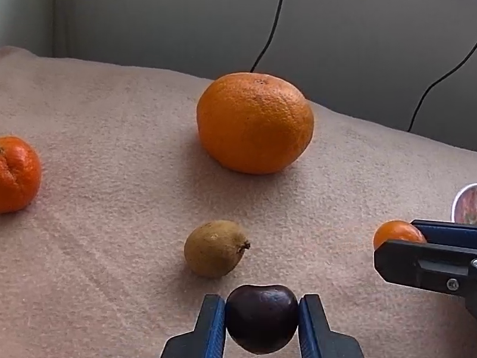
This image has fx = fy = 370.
Q: Edge to edge, how wide is the brownish small fruit at x=214, y=249?
A: Approximately 1 inch.
Q: How wide is the large orange at x=255, y=123, so I know how far to open the claw?
A: Approximately 3 inches.
Q: Where along the depth axis is the flowered plate at x=469, y=200, counting from the camera?
A: Approximately 9 inches.
Q: Is the dark cherry at x=262, y=319 nearer to the camera than the brownish small fruit at x=214, y=249, or the other way round?
A: The dark cherry.
Q: Which object has the greater depth, the large orange at x=255, y=123 or the small mandarin at x=5, y=174?
A: The large orange.
